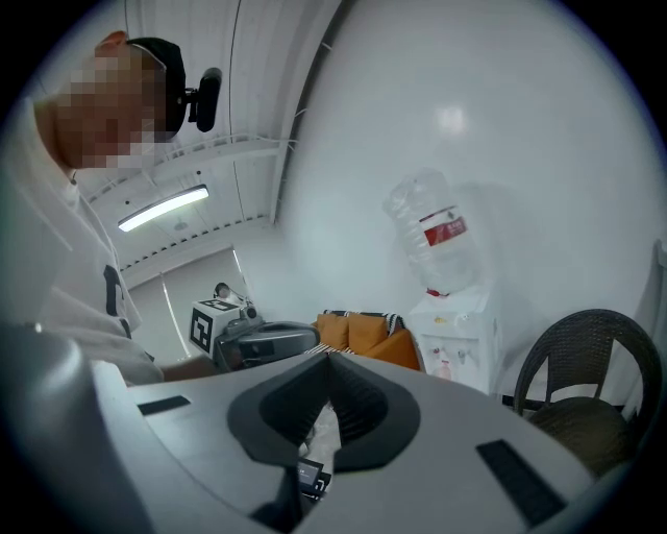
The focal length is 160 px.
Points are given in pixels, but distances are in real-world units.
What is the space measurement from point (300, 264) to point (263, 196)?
1448mm

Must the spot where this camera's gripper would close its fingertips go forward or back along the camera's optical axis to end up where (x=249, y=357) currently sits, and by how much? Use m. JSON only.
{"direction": "forward", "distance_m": 0.073}

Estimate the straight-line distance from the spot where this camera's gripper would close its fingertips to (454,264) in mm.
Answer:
576

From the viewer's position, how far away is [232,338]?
0.177 m

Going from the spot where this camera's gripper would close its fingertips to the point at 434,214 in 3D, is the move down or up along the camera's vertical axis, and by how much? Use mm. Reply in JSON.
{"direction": "up", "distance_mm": 255}

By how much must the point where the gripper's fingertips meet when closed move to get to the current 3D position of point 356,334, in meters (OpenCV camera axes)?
(0.248, 0.491, 1.258)

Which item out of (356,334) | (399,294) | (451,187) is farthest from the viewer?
(356,334)

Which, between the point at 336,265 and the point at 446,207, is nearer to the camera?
the point at 446,207

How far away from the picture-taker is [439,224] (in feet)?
1.496

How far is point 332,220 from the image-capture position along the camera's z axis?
1508 millimetres

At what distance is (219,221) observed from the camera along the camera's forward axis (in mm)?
2657

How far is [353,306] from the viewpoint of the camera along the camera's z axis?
172.1 centimetres

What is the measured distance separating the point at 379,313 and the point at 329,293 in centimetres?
96.0

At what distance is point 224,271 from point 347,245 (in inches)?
109.67

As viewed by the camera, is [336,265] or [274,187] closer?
[336,265]

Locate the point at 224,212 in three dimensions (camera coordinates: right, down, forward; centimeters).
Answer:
(-194.8, -114.2, 249.1)

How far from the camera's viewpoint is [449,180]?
0.550 metres

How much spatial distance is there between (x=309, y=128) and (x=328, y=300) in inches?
85.12

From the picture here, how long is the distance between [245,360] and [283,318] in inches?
117.40

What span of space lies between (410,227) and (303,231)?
189.0cm

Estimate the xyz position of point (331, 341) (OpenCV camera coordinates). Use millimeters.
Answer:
(19, 759, 1696)

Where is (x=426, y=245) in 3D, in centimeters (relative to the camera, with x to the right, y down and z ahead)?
(34.0, -10.0, 50.2)

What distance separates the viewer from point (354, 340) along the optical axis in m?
1.387

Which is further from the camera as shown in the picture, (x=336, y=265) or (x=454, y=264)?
(x=336, y=265)

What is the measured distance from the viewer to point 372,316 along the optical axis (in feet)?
4.217

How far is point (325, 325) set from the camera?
6.545ft

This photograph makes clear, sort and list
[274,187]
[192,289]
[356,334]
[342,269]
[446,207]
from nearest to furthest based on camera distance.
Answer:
[446,207] → [356,334] → [342,269] → [274,187] → [192,289]
